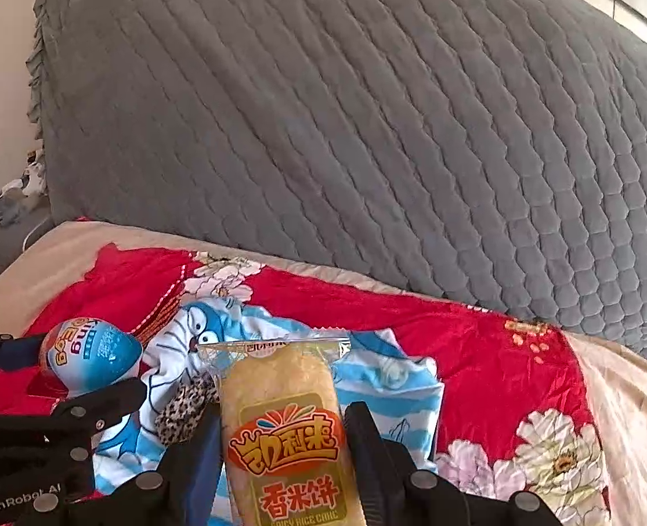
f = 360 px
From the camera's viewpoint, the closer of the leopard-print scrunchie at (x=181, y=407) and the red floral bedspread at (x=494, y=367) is the leopard-print scrunchie.
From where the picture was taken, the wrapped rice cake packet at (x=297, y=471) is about 89 mm away.
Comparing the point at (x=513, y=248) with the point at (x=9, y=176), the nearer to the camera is the point at (x=513, y=248).
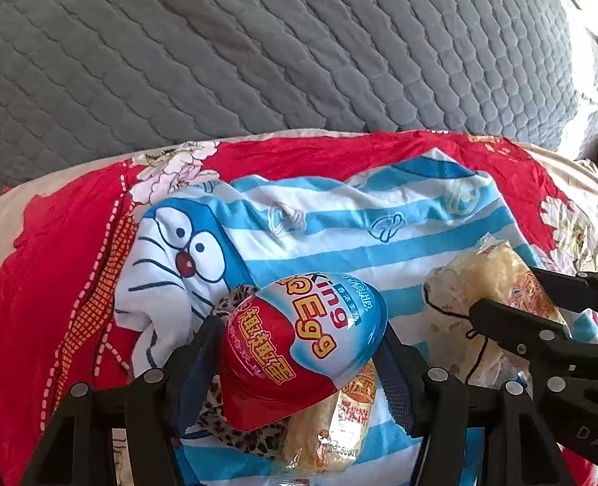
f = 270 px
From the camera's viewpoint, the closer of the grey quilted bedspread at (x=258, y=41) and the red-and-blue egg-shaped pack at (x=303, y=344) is the red-and-blue egg-shaped pack.
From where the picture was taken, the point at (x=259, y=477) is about 115 mm away.
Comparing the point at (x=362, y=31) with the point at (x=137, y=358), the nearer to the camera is the point at (x=137, y=358).
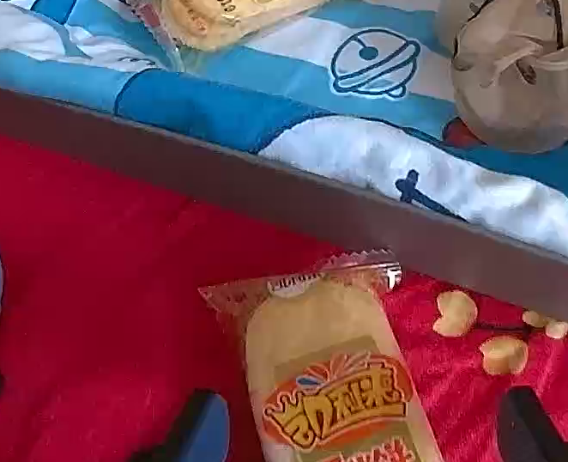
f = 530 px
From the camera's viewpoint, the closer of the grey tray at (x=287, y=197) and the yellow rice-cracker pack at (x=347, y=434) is the yellow rice-cracker pack.
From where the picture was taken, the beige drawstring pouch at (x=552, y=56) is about 153 mm away.
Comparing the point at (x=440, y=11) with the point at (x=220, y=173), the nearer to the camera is the point at (x=220, y=173).
